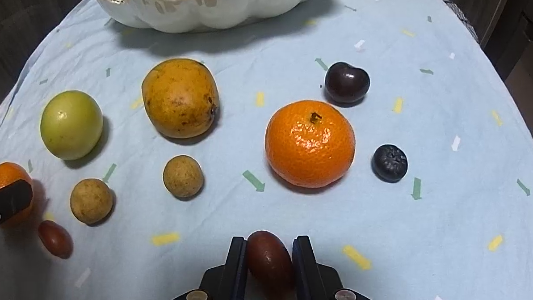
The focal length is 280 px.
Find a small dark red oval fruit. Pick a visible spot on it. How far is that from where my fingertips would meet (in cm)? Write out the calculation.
Where the fingertips would meet: pixel (271, 247), depth ≈ 12.9 cm
Small dark red oval fruit: pixel (269, 263), depth ≈ 11.2 cm
Forward = object depth - fingertip depth = 11.2 - 12.9 = -1.7 cm
Right of the fingertips ≈ -0.1 cm
Down from the fingertips ≈ 0.2 cm
Total distance = sqrt(forward^2 + right^2 + down^2) = sqrt((-1.7)^2 + (-0.1)^2 + 0.2^2) = 1.7 cm
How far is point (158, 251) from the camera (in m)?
0.133
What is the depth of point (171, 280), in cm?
12.5
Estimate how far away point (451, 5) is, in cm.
27.4
